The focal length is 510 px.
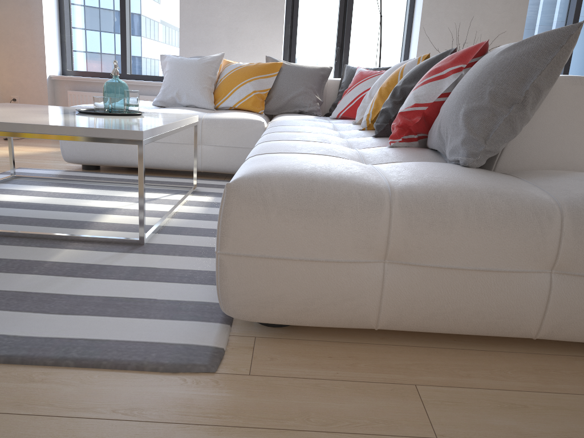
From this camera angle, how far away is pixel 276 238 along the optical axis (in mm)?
1204

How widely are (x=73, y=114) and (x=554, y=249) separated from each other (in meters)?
2.10

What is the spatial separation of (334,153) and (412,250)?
1.95 ft

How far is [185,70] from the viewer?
385cm

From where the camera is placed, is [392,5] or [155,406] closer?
[155,406]

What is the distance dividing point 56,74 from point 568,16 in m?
5.30

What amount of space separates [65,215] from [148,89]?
3183mm

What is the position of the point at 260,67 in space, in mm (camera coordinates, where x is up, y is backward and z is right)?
(1154, -3855, -237)

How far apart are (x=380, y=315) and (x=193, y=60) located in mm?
3165

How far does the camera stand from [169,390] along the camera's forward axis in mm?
1061

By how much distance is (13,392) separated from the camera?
1.02 meters

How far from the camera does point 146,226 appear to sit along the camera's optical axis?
2.19 metres

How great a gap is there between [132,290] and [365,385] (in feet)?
2.52

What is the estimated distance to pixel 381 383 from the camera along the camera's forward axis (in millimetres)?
1139

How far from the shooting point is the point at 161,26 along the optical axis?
5.29 metres

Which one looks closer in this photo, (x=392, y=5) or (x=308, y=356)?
(x=308, y=356)

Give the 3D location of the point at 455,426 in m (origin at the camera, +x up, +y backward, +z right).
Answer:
(-0.41, -1.01, 0.32)

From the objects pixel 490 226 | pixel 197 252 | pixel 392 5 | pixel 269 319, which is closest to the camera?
pixel 490 226

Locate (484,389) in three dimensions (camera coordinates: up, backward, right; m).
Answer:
(-0.38, -1.14, 0.43)

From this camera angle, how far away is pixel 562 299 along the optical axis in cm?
125

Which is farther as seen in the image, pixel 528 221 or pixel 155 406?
pixel 528 221

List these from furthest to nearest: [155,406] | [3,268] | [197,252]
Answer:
1. [197,252]
2. [3,268]
3. [155,406]

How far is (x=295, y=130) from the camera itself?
8.24 feet
